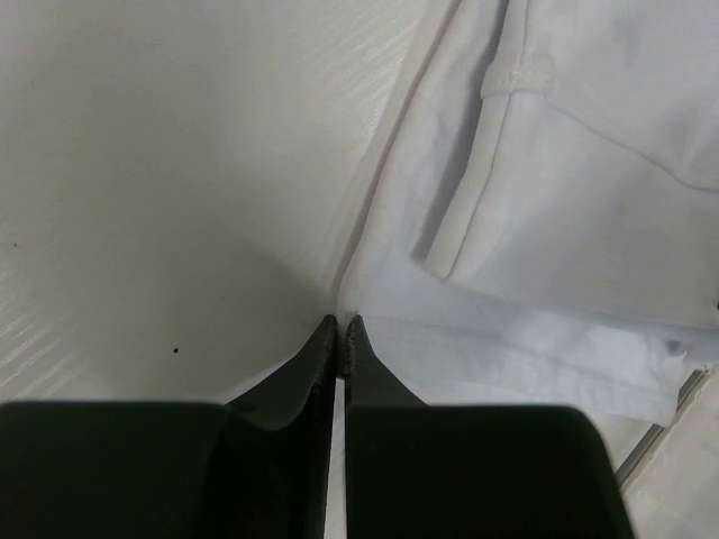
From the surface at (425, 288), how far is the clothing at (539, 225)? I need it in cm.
roughly 6.2 centimetres
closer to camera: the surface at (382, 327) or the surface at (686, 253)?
The surface at (382, 327) is closer.
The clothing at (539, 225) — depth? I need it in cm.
About 18.8 centimetres.
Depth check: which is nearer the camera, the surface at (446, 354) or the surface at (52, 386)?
Closer: the surface at (52, 386)
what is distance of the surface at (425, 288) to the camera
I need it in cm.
Close to 16.9 centimetres.
